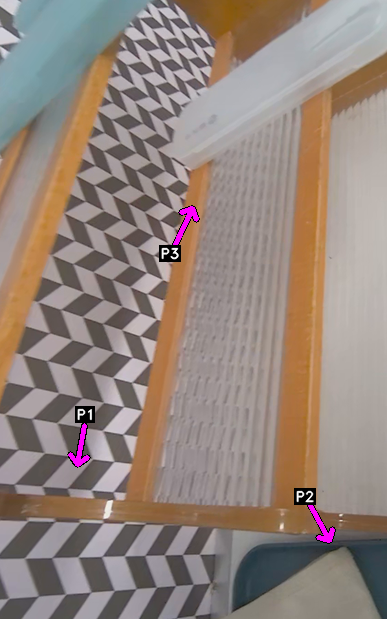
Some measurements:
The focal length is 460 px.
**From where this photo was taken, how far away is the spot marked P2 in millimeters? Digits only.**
363

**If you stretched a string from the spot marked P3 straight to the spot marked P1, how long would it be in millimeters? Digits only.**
238

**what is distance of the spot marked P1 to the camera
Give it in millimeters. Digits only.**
416

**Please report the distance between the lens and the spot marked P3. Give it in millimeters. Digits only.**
406

